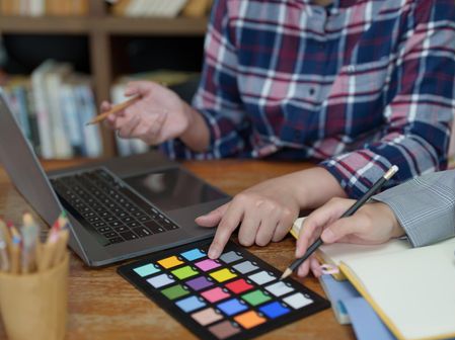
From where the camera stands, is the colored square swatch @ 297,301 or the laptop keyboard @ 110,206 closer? It looks like the colored square swatch is nearer.
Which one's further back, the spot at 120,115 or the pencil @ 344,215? That's the spot at 120,115.
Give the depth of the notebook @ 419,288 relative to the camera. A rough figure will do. Close to 109 cm.
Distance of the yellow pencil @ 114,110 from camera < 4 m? Yes
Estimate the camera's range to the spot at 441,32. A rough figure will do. It's roughly 152 cm from the lens.
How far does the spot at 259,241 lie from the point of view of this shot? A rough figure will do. 126 cm.
